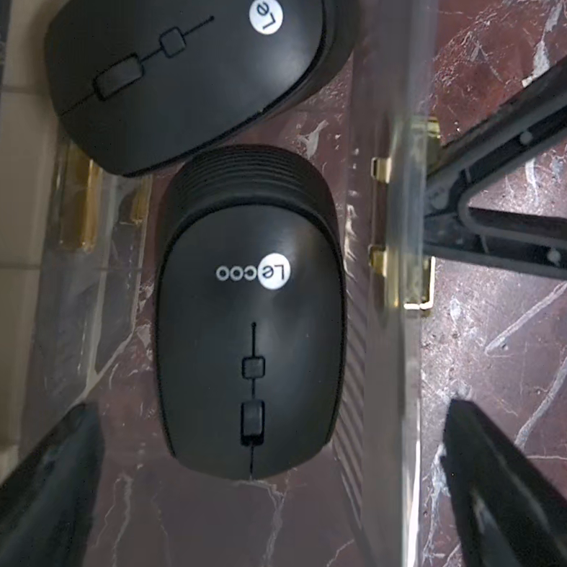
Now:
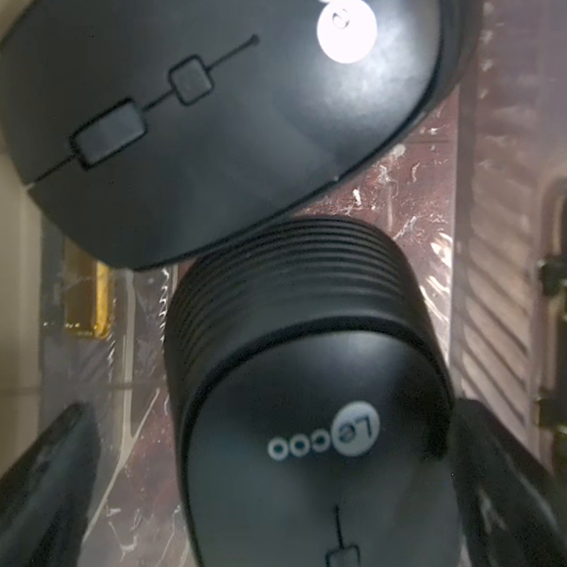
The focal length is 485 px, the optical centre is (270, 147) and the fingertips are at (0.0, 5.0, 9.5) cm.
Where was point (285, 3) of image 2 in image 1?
out of view
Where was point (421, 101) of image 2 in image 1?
[312, 62]
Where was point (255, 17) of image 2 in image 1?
[212, 5]
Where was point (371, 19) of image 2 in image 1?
[280, 10]
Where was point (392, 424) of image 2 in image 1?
[297, 272]
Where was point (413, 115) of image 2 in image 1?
[307, 71]
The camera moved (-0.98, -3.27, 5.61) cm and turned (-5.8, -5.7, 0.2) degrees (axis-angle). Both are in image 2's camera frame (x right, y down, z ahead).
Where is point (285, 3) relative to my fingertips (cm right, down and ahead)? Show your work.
Same point in image 1: out of view, so can't triangulate
Depth: about 8.0 cm
Right of the camera: about 0.3 cm
Down from the camera: about -2.2 cm
Offset = (right, down, depth) - fingertips = (0.3, -2.2, 8.0) - (0.0, 5.0, 9.5) = (0.3, -7.2, -1.5) cm
Between the fingers? no
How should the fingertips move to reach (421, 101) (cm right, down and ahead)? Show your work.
Same point in image 1: (312, 62)
Lens distortion: small
With the camera's turn undone = (312, 62) rotated by (5.8, 5.7, -0.2) degrees = (362, 8)
Parallax in y = 8 - 101 = -93 px
Pixels from centre = 8 - 147 = -139 px
Depth = (focal length * move down - pixels from centre * move ahead) / parallax = (485 * (-3.27) - (-139) * 5.61) / (-93) = (-1585.95 - (-779.79)) / (-93) = -806.16 / (-93) = 8.7 cm
Right of the camera = (x - centre x) * depth / focal length = (421 - 270) * 8.7 / 485 = 2.7 cm
Down from the camera = (y - centre y) * depth / focal length = (101 - 147) * 8.7 / 485 = -0.8 cm
Offset = (right, down, depth) - fingertips = (2.7, -0.8, 8.7) - (0.0, 5.0, 9.5) = (2.7, -5.8, -0.8) cm
Between the fingers? no
